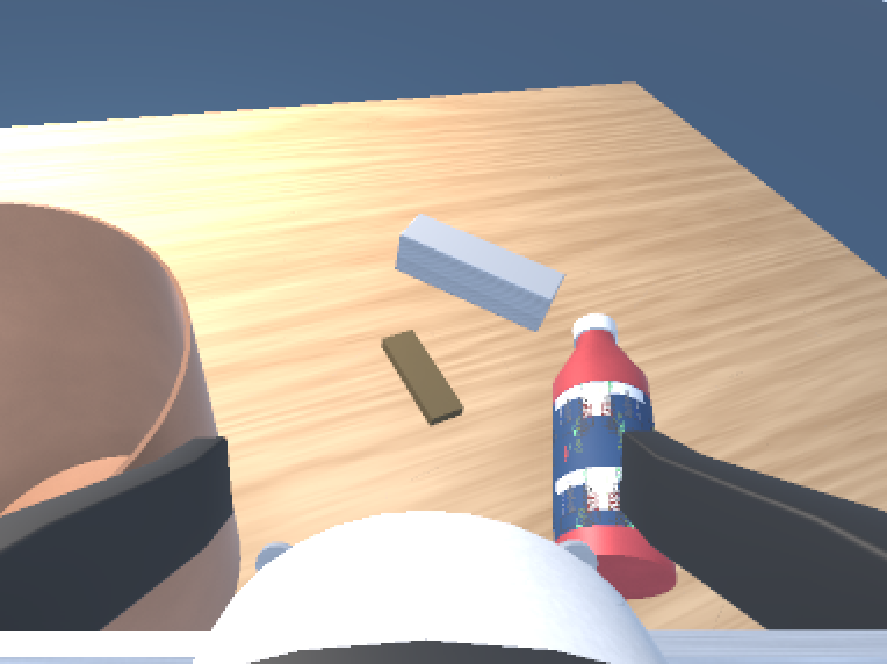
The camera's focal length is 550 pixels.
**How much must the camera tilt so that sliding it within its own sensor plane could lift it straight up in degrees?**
around 46 deg

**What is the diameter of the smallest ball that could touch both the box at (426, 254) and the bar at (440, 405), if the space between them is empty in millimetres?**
around 60 millimetres

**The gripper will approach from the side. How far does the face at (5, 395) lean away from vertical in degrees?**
around 1 deg

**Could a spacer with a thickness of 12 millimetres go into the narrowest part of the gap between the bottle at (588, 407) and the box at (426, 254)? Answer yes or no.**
yes

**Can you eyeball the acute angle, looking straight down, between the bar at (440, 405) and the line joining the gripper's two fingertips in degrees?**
around 63 deg

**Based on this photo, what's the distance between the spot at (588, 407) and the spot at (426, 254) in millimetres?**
around 180 millimetres

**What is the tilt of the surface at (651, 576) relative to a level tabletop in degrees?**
around 90 deg

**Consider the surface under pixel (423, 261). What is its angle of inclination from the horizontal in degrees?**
around 90 deg

